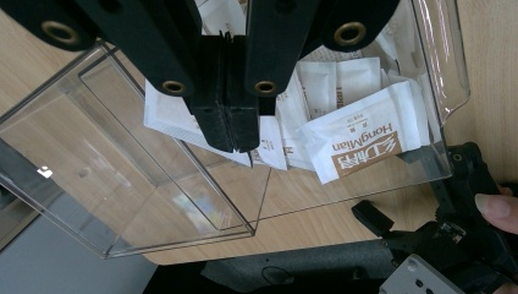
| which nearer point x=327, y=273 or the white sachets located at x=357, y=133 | The white sachets located at x=357, y=133 |
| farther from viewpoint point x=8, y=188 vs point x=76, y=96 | Point x=76, y=96 |
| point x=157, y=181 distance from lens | 35.7 centimetres |
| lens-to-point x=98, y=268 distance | 135.9 centimetres |
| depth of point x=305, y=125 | 16.1 centimetres |
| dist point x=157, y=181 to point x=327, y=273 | 144.6 centimetres |
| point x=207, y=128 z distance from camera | 9.1 centimetres |
